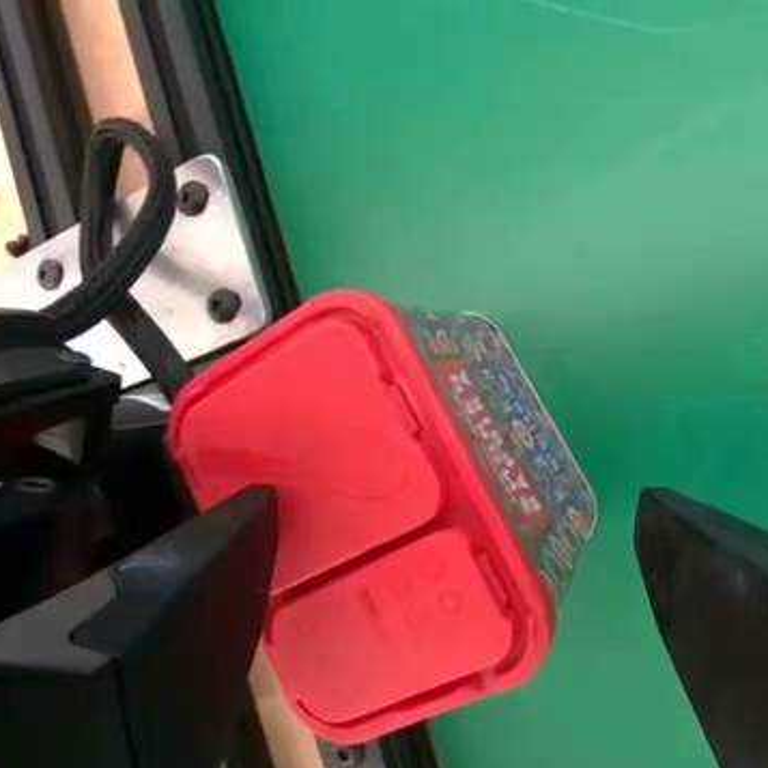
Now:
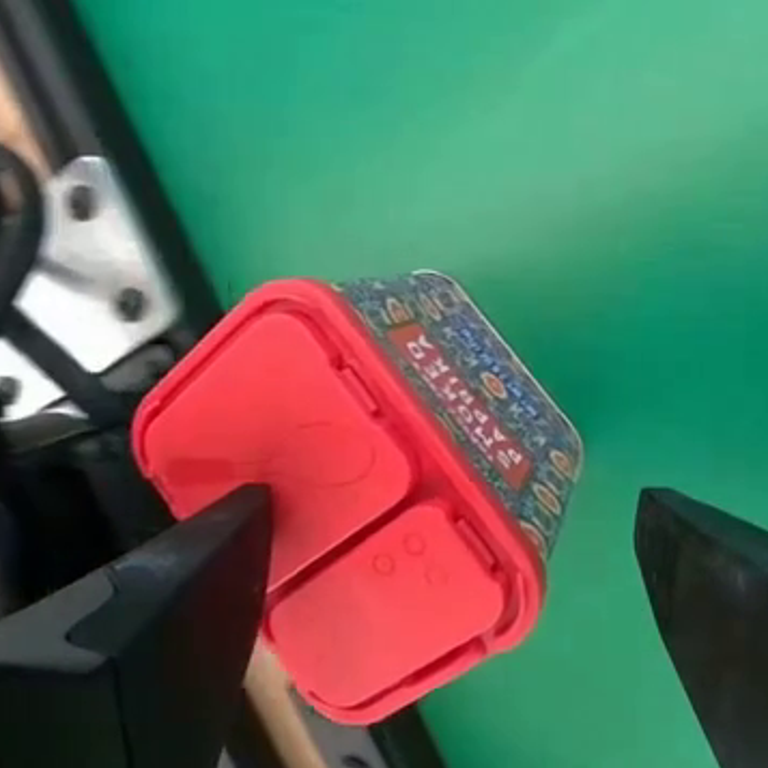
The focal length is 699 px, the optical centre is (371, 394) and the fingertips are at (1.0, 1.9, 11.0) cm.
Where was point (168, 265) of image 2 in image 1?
[263, 274]
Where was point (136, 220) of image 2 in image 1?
[242, 224]
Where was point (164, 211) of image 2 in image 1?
[268, 222]
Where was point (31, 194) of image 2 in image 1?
[165, 177]
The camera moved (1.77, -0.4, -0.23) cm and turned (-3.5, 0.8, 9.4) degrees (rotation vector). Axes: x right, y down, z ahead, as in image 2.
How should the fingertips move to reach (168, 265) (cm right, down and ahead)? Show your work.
Match in image 1: (263, 274)
Lens distortion: small
With the camera's turn undone = (263, 274) rotated by (3.5, -0.8, -9.4) degrees = (230, 250)
Disparity in x = 230 - 168 = 62 px
Pixels from centre = 230 - 371 = -141 px
Depth = (focal length * move right - pixels from centre * move ahead) / disparity = (699 * 1.77 - (-141) * (-0.23)) / 62 = (1237.23 - 32.43) / 62 = 1204.8 / 62 = 19.4 cm
Right of the camera = (x - centre x) * depth / focal length = (168 - 371) * 19.4 / 699 = -5.6 cm
Down from the camera = (y - centre y) * depth / focal length = (265 - 394) * 19.4 / 699 = -3.6 cm
Offset = (right, down, depth) - fingertips = (-5.6, -3.6, 19.4) - (1.0, 1.9, 11.0) = (-6.6, -5.5, 8.4) cm
Between the fingers? no
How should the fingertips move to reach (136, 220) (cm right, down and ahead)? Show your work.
Match in image 1: (242, 224)
Lens distortion: small
With the camera's turn undone = (242, 224) rotated by (3.5, -0.8, -9.4) degrees = (200, 202)
Disparity in x = 200 - 136 = 64 px
Pixels from centre = 200 - 371 = -171 px
Depth = (focal length * move right - pixels from centre * move ahead) / disparity = (699 * 1.77 - (-171) * (-0.23)) / 64 = (1237.23 - 39.33) / 64 = 1197.9 / 64 = 18.7 cm
Right of the camera = (x - centre x) * depth / focal length = (136 - 371) * 18.7 / 699 = -6.3 cm
Down from the camera = (y - centre y) * depth / focal length = (220 - 394) * 18.7 / 699 = -4.7 cm
Offset = (right, down, depth) - fingertips = (-6.3, -4.7, 18.7) - (1.0, 1.9, 11.0) = (-7.3, -6.6, 7.7) cm
Between the fingers? no
